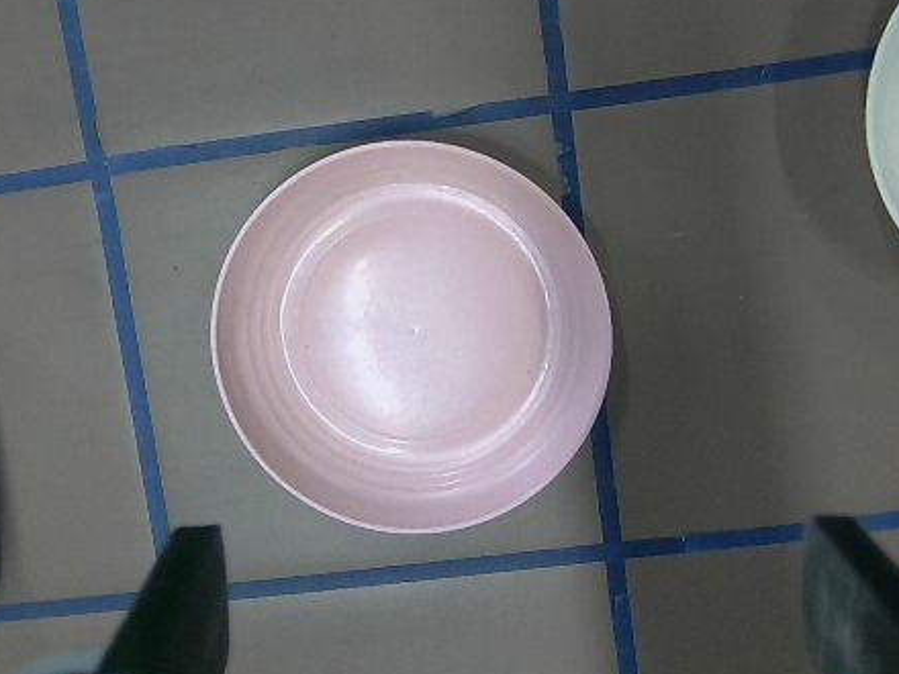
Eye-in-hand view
Q1. The plate at (413,315) is to the right of the end effector, true?
[1] Yes
[2] No
A1. 2

Q2. In the direction the gripper is pointing, how far off is the plate at (413,315)?
[1] 335 millimeters
[2] 568 millimeters
[3] 962 millimeters
[4] 198 millimeters
A2. 1

